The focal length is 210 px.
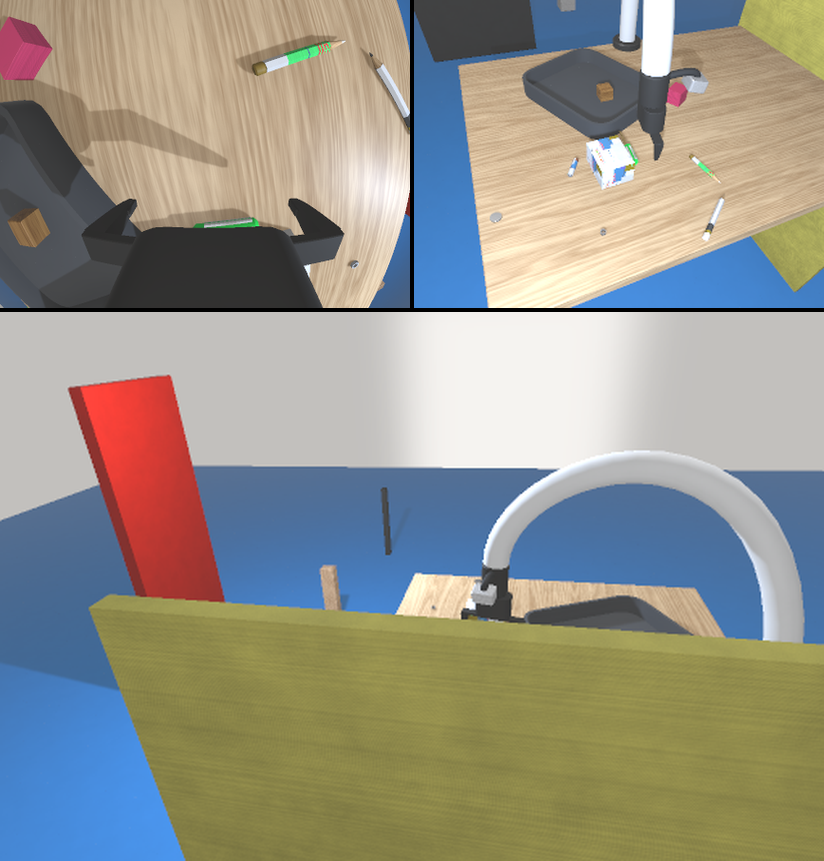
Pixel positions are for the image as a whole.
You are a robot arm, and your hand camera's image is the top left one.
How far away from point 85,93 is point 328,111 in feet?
0.64

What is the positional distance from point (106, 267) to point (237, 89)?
22.3 centimetres

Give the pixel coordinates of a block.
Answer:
(28,227)

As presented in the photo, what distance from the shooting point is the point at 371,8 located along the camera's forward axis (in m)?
0.12

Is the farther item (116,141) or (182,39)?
(116,141)

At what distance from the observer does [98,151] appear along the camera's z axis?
0.520 feet

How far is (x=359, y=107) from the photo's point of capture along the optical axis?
0.14m

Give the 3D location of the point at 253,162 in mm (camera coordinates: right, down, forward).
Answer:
(37, 6, 158)

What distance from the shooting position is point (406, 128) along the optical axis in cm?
14.6

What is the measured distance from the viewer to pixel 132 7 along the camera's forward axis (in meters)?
0.13

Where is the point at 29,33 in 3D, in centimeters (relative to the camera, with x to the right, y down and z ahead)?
(-15.0, -9.6, 11.1)

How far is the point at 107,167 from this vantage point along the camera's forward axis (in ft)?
0.53

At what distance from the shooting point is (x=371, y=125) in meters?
0.15

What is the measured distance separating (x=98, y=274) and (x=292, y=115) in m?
0.26

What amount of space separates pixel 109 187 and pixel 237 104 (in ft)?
0.41

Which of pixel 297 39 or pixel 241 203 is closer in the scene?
pixel 297 39

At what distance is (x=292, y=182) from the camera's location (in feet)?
0.53

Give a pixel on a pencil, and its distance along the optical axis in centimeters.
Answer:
[293, 56], 12.8 centimeters

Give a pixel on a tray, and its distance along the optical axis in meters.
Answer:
(22, 187), 0.170 meters
